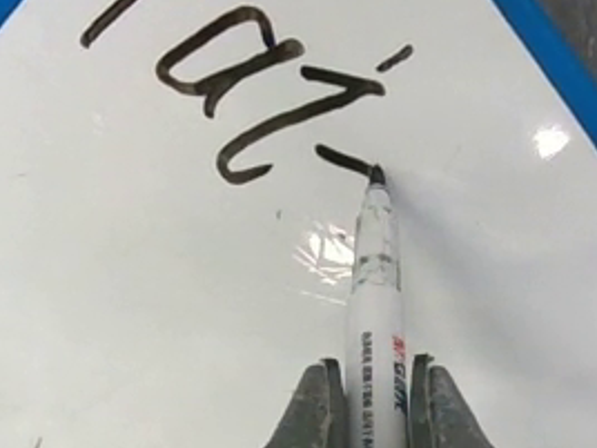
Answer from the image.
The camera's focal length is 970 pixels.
Is point (355,134) at a shallower depth than point (357,426)? Reply YES or NO. NO
Estimate depth: point (217,12). (Unit: m) Tell me briefly. It's roughly 0.200 m from the lens.
Has point (235,1) got more than 0.12 m of space between it and the camera? Reply YES or NO. YES
Given point (32,237) and point (344,14), return the one farther from the camera. Tell me briefly. Point (32,237) is the farther one.
Depth of point (252,21) from the viewer (m)? Tell me briefly. Estimated at 0.197 m.
How far is point (217,12) away from point (32,237) (m)? Tell me briefly. Straight line: 0.077 m.
